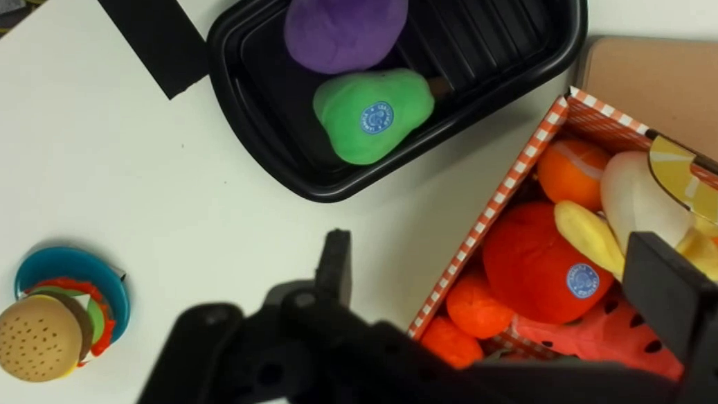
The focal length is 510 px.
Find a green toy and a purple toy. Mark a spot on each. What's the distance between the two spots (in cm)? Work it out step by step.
Green toy: at (374, 106), depth ≈ 32.6 cm
Purple toy: at (347, 14), depth ≈ 30.4 cm
Difference across the image ≈ 5.4 cm
Depth difference = 32.6 − 30.4 = 2.2 cm
Distance = √(difference across the image² + depth difference²) = √(5.4² + 2.2²) = 5.8 cm
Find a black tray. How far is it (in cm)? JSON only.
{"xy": [494, 31], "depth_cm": 35.9}
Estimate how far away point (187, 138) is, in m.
0.397
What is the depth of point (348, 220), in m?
0.411
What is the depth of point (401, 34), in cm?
36.5
